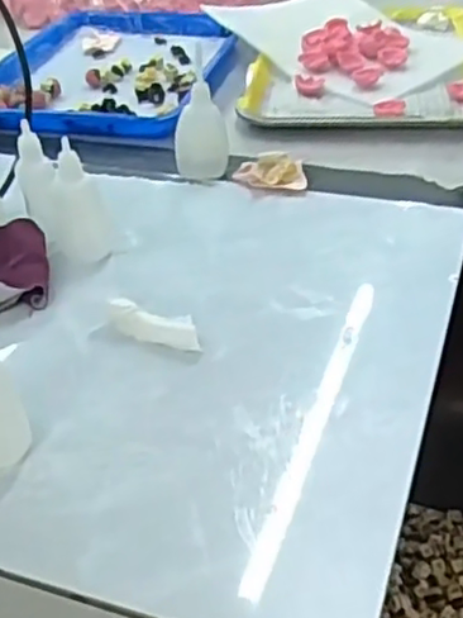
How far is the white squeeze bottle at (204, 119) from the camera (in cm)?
68.1
